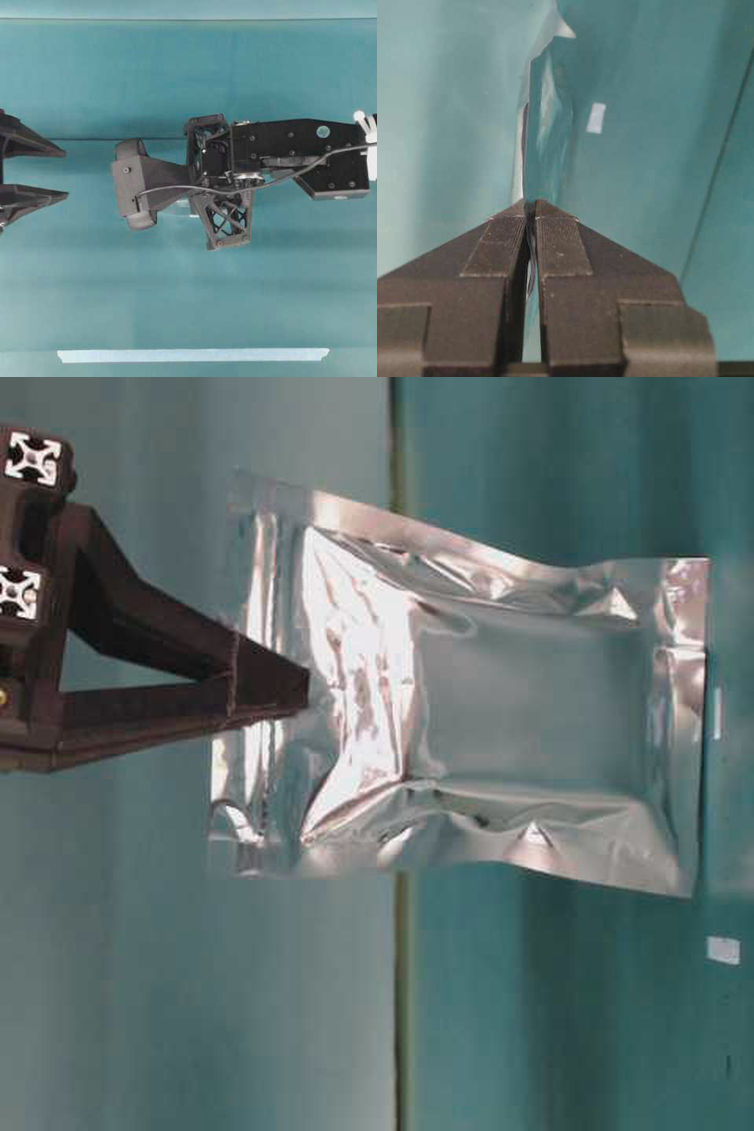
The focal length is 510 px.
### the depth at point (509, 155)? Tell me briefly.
I'd estimate 32.3 cm.

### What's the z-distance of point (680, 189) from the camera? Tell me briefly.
Close to 35.1 cm.

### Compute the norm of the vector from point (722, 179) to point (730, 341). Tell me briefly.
Somewhere around 14.3 cm.

